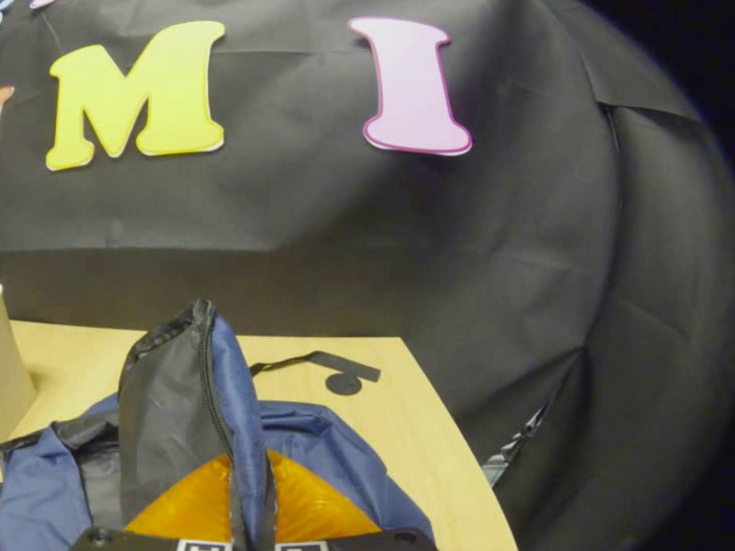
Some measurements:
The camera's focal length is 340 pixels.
Input: camera to pixel (377, 256) longer than camera to pixel (147, 464)? Write 1 for yes and 0 for no.
Output: 1
Input: Find the depth of pixel (251, 418). Use cm.
Output: 12.1
Input: is pixel (40, 489) more distant from the lens than pixel (133, 289)
Write 1 for yes and 0 for no.
Output: 0
Input: Checking: how far is pixel (297, 288) from my camera right now in cm?
Output: 54.4
Input: Measure the straight-line distance from pixel (377, 256) to pixel (147, 464). Use cm.
Output: 46.6
Input: Along the viewing direction, how far away is pixel (441, 129) in cm?
Output: 45.0
Input: If I drew a straight line from pixel (40, 489) to pixel (297, 288), how long would it be in cm?
Output: 48.0
